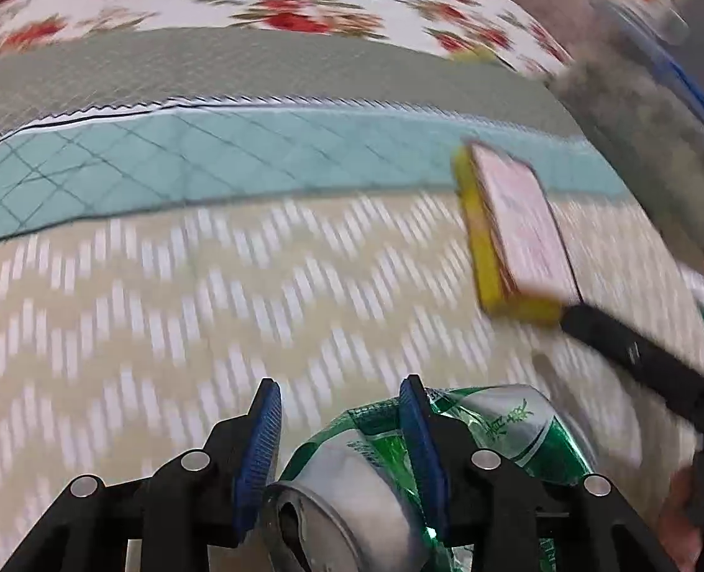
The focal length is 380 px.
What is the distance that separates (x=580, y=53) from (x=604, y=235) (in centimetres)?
43.0

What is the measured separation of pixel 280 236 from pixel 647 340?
16.8cm

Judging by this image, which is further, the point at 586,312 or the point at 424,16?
the point at 424,16

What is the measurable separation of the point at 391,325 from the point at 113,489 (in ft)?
0.412

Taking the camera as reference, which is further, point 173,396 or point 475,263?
point 475,263

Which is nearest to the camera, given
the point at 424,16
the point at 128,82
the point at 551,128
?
the point at 128,82

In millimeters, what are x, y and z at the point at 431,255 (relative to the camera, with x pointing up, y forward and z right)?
(16, 194, 41)

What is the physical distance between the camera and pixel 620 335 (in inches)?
5.11

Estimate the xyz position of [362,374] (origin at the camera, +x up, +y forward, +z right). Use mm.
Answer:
(-35, 148, 4)

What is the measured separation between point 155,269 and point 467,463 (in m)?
0.133

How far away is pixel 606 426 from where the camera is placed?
0.177 meters

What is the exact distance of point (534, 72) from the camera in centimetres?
68.7

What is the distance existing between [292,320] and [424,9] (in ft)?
2.706

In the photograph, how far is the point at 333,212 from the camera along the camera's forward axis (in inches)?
7.37

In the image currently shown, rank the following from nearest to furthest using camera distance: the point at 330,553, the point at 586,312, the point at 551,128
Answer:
the point at 330,553
the point at 586,312
the point at 551,128

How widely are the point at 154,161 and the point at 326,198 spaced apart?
9.2 centimetres

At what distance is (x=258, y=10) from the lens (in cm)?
45.6

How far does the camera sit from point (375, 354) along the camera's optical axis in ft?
0.507

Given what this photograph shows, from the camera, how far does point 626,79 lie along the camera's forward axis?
0.419 m

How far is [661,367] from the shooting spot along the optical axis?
0.110m

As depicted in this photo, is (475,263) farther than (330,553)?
Yes

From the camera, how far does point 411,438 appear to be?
9.2 centimetres

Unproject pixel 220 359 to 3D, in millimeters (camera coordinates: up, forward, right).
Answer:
(-27, 132, -48)
